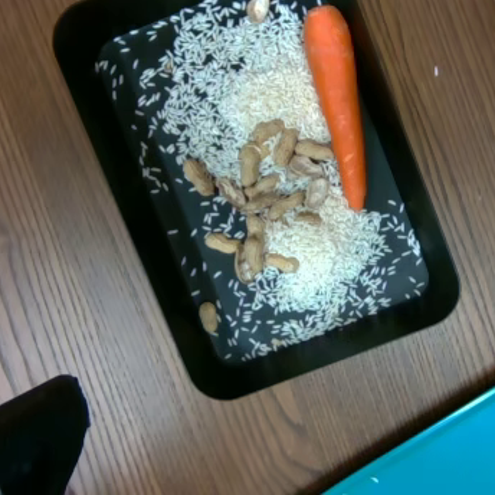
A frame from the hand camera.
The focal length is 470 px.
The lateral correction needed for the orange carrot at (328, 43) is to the right.
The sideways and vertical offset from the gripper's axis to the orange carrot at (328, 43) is 0.5 in to the right and 2.1 in up.
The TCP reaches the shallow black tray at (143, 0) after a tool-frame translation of 4.3 in to the left, 3.0 in up and 10.6 in forward.
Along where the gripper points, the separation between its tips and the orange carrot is 9.7 in.
